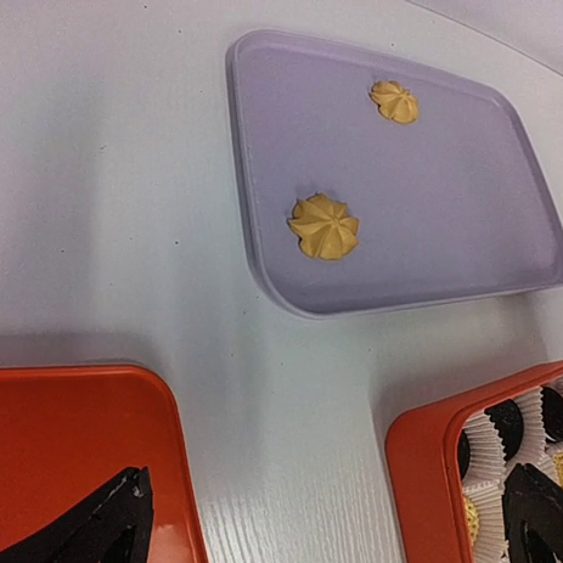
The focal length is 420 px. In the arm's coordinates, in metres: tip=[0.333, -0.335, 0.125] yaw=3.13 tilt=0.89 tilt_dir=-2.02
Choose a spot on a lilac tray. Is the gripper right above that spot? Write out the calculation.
Lilac tray: at (462, 207)
Spot straight below the gripper: (219, 457)
Gap right in the picture ≈ 0.175 m
Gap up in the picture ≈ 0.183 m
Picture right, in the arm's axes = (cos(yaw), sin(yaw)) = (cos(3.13), sin(3.13)) = (-1.000, 0.012)
Picture up, in the arm's axes = (-sin(yaw), cos(yaw)) = (-0.012, -1.000)
Move = gap right × picture right + gap up × picture up = 0.175 × (-1.000, 0.012) + 0.183 × (-0.012, -1.000) = (-0.177, -0.181) m
New position = tip + move = (0.333, -0.335) + (-0.177, -0.181) = (0.156, -0.516) m
Distance to move = √((-0.177)² + (-0.181)²) = 0.253 m
Lined up (within 0.02 m)? 0.253 ≥ 0.02, so no
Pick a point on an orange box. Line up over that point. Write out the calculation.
Orange box: at (420, 451)
Spot straight below the gripper: (219, 457)
Gap right in the picture ≈ 0.097 m
Gap up in the picture ≈ 0.004 m
Picture right, in the arm's axes = (cos(yaw), sin(yaw)) = (cos(3.13), sin(3.13)) = (-1.000, 0.012)
Picture up, in the arm's axes = (-sin(yaw), cos(yaw)) = (-0.012, -1.000)
Move = gap right × picture right + gap up × picture up = 0.097 × (-1.000, 0.012) + 0.004 × (-0.012, -1.000) = (-0.097, -0.003) m
New position = tip + move = (0.333, -0.335) + (-0.097, -0.003) = (0.236, -0.338) m
Distance to move = √((-0.097)² + (-0.003)²) = 0.097 m
Lined up already (within 0.02 m)? 0.097 ≥ 0.02, so no
